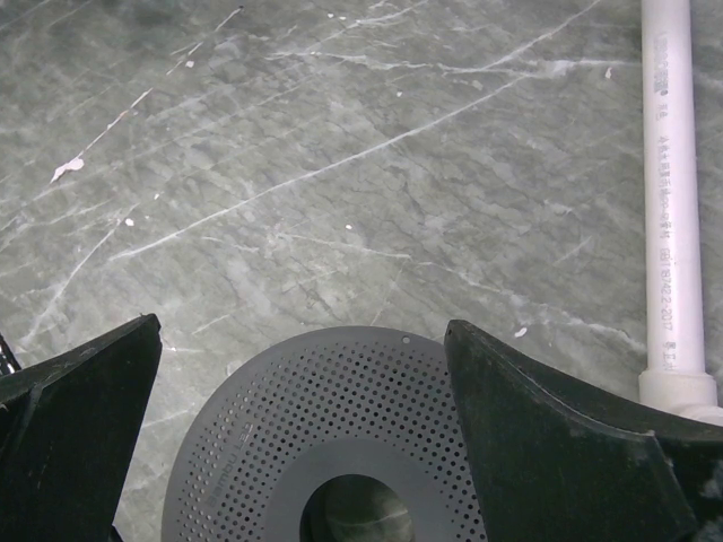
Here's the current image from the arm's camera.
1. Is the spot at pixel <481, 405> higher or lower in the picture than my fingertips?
lower
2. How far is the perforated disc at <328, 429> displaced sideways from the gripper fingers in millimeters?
right 10
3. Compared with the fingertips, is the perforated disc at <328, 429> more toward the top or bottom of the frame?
bottom
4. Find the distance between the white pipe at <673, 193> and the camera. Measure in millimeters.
272
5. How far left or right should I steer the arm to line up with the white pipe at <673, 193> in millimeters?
right 205
